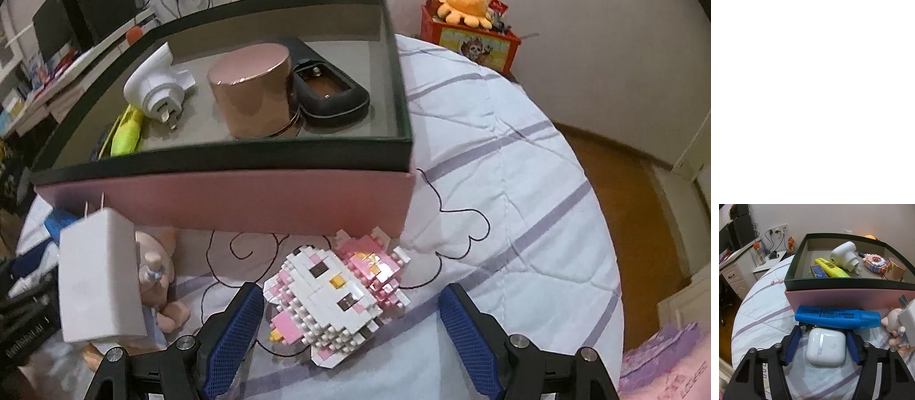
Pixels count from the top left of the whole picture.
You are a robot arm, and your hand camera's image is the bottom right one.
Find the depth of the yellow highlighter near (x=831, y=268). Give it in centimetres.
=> 16.3 cm
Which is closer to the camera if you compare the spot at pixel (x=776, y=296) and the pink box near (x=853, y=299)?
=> The pink box near (x=853, y=299)
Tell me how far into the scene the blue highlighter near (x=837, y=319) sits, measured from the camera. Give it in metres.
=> 0.096 m
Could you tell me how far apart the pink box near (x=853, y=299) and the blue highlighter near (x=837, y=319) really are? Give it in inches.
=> 1.3 in
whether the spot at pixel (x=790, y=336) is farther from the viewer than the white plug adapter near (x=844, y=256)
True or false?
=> False
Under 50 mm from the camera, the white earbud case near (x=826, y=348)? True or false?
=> False
